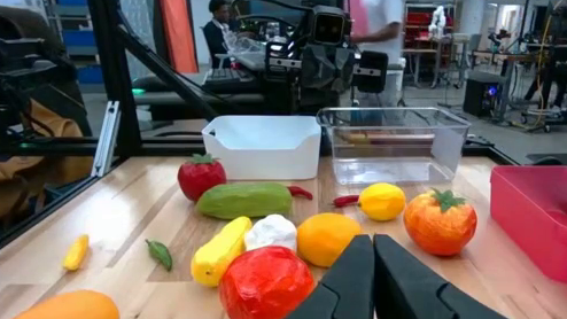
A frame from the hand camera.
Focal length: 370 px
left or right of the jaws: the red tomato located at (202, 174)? left
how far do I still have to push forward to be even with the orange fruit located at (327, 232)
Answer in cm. 24.8
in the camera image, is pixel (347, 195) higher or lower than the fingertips higher
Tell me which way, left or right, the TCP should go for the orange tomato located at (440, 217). right
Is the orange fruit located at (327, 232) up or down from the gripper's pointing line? down
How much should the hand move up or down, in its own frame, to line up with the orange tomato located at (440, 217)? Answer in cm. down by 11.3
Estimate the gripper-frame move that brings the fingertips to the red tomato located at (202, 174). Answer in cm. left by 19.6, down by 10.3, forward by 38.5
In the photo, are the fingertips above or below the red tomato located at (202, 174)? below
